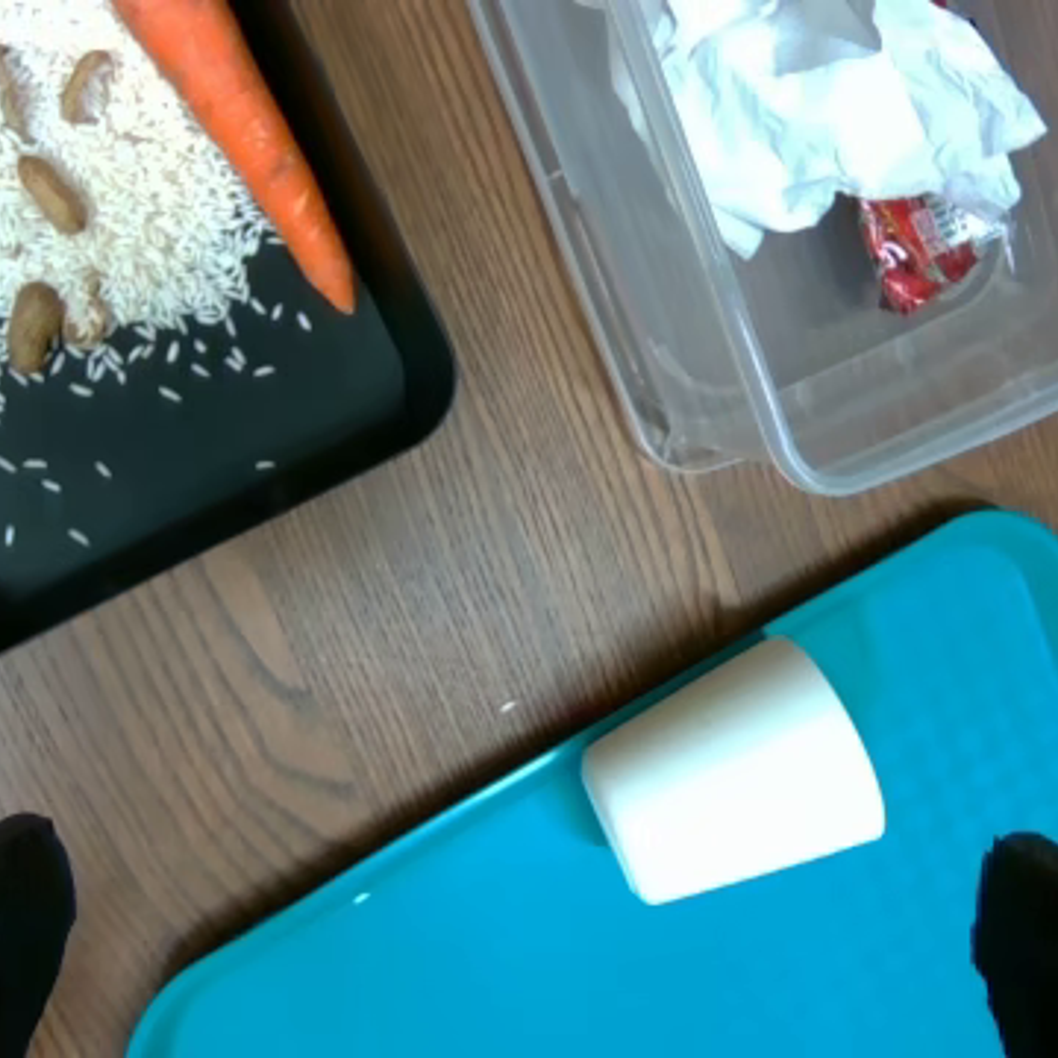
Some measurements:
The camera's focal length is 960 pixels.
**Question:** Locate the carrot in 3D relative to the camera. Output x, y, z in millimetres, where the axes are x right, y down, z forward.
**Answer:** (-82, -118, 282)

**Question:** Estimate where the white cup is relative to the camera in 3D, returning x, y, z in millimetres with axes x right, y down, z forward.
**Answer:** (71, 80, 319)

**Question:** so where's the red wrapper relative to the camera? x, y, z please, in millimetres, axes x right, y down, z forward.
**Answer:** (145, -104, 341)

